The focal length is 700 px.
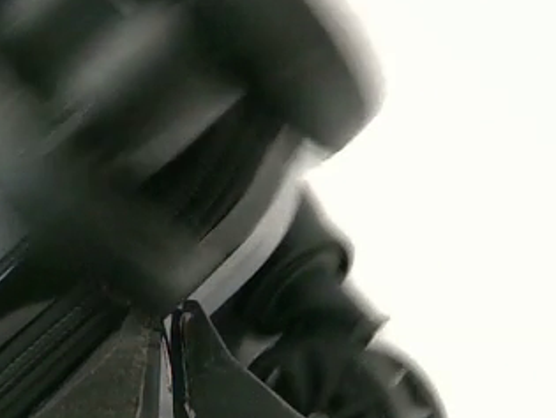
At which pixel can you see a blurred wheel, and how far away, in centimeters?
[136,76], 11.9 centimeters

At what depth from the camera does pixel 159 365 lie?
0.343 feet

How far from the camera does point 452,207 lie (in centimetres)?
26.8

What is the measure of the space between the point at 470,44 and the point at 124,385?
246mm

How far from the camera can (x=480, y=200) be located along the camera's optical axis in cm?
26.7

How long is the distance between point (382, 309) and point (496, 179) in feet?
0.21

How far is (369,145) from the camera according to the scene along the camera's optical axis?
0.29m

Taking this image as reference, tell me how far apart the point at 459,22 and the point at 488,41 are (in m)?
0.02

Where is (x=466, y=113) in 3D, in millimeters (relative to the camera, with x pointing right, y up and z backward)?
(72, 37, -285)

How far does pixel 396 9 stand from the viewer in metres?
0.32

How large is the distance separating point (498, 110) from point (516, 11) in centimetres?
4.9

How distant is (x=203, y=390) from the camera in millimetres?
93

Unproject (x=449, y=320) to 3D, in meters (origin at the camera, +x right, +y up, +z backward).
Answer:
(0.057, -0.038, -0.249)

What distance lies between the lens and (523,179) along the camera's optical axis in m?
0.27

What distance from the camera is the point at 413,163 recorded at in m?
0.28
